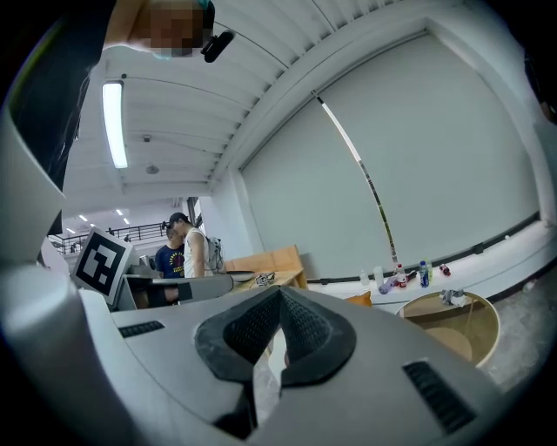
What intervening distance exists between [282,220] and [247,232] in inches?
24.95

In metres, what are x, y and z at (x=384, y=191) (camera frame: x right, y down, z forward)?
(0.877, -0.258, 0.931)

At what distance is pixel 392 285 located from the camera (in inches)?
33.40

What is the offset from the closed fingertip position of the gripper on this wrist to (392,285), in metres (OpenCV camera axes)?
(0.958, 0.489, 0.740)

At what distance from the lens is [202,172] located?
234.0 centimetres

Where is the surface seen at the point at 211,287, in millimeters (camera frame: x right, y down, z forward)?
(-89, 84, 144)

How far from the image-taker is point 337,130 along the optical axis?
1100 millimetres

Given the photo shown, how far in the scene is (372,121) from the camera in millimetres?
864

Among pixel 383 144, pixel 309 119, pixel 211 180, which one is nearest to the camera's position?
pixel 383 144

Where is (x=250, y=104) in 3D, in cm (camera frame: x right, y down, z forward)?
(-41.6, -158.4, 139.2)

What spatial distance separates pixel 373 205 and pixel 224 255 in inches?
110.68

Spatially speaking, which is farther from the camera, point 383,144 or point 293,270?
point 293,270

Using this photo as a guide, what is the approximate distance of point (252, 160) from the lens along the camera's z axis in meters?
2.01

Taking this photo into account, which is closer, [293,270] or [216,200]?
[293,270]

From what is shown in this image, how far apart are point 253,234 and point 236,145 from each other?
1.45m

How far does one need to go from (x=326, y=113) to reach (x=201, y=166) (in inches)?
90.14

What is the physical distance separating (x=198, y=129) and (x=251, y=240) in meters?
1.86

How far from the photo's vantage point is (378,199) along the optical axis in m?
0.98

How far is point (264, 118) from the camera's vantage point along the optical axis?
1429 mm

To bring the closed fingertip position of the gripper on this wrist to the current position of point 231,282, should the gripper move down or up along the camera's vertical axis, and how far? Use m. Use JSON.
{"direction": "down", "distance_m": 0.034}

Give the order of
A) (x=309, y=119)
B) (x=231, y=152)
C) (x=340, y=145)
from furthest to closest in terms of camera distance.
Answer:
(x=231, y=152)
(x=309, y=119)
(x=340, y=145)

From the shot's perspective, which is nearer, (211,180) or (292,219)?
(292,219)

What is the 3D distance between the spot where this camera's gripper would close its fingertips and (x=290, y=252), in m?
1.41

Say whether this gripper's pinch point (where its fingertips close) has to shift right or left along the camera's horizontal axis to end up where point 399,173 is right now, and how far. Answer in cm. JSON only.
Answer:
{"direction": "right", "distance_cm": 97.6}

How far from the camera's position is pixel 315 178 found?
1347 mm

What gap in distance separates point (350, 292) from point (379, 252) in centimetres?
47.4

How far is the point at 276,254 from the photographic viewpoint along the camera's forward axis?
1.61m
